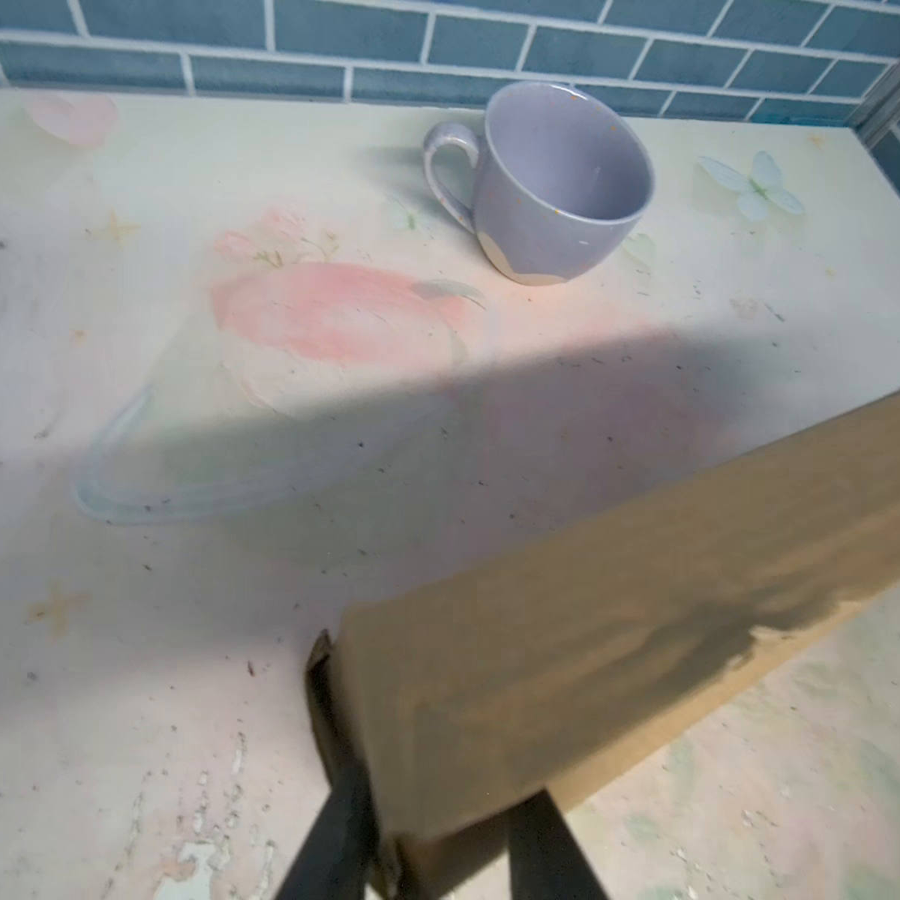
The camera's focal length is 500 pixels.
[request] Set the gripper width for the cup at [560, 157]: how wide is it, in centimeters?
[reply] Around 12.3 centimeters.
